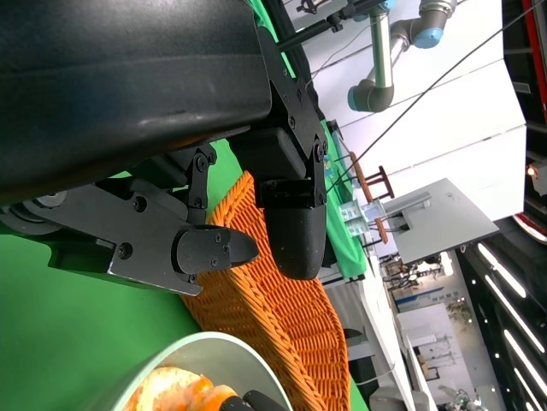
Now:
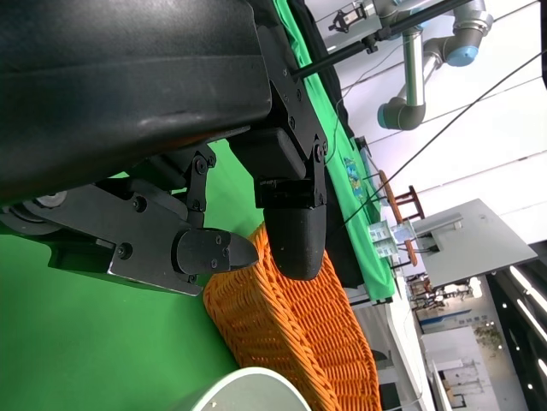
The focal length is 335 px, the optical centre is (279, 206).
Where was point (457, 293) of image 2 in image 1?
[430, 271]
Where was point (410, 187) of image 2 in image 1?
[380, 167]
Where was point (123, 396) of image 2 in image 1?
[81, 366]
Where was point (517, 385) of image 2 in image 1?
[486, 355]
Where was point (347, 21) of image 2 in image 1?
[315, 2]
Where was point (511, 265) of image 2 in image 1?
[478, 242]
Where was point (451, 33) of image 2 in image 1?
[417, 15]
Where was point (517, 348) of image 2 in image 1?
[485, 321]
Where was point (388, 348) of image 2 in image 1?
[362, 324]
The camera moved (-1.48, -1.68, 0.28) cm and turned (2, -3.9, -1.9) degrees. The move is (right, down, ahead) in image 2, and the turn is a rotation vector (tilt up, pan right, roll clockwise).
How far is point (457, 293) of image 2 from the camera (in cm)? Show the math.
In image 1: (430, 271)
Lens distortion: small
With the camera's turn undone = (430, 271) rotated by (-2, 3.9, 1.9) degrees = (457, 291)
Disparity in y = 291 - 293 = -2 px, too small to triangulate
Depth ≈ 493.5 cm
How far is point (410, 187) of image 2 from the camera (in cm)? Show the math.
In image 1: (380, 167)
Lens distortion: small
With the camera's turn undone = (380, 167) rotated by (-2, 3.9, 1.9) degrees = (406, 182)
Disparity in y = 182 - 187 = -5 px, too small to triangulate
Depth ≈ 120.6 cm
